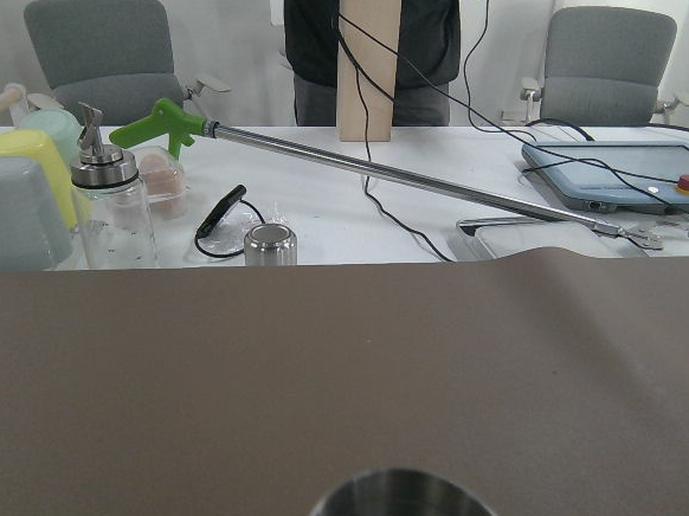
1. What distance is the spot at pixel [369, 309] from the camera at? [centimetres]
approximately 39.1 centimetres
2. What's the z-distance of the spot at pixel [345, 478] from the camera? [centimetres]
approximately 26.8 centimetres
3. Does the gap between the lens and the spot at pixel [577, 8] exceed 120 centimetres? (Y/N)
Y
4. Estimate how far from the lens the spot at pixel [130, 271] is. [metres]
approximately 0.421 metres
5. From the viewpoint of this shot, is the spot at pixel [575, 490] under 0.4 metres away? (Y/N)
Y
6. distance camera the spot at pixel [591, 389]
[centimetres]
approximately 32.9 centimetres
